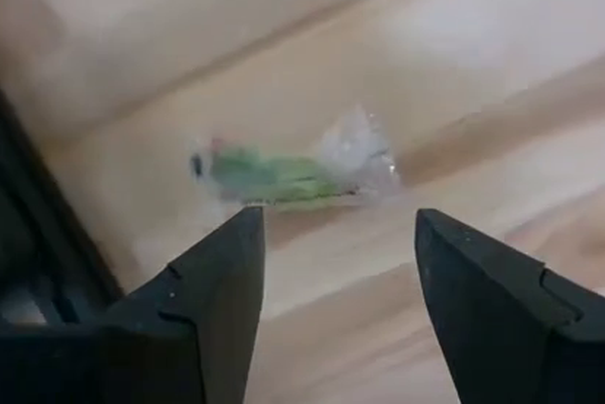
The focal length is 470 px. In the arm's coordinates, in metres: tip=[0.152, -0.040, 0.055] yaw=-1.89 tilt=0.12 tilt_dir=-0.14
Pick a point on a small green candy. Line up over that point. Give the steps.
Small green candy: pixel (287, 175)
Going straight down, the gripper lands at: (331, 156)
Offset right in the image ≈ -0.016 m
Offset up in the image ≈ -0.008 m
Image right, in the arm's axes = (cos(yaw), sin(yaw)) = (cos(-1.89), sin(-1.89)) = (-0.314, -0.949)
Image up, in the arm's axes = (-sin(yaw), cos(yaw)) = (0.949, -0.314)
Move = offset right * image right + offset up * image up = -0.016 * (-0.314, -0.949) + (-0.008) * (0.949, -0.314) = (-0.003, 0.018) m
New position = tip + move = (0.152, -0.040) + (-0.003, 0.018) = (0.149, -0.022) m
Length of the move = sqrt((-0.003)^2 + 0.018^2) = 0.018 m
Lined up before the move (within 0.02 m)? 0.018 < 0.02, so yes
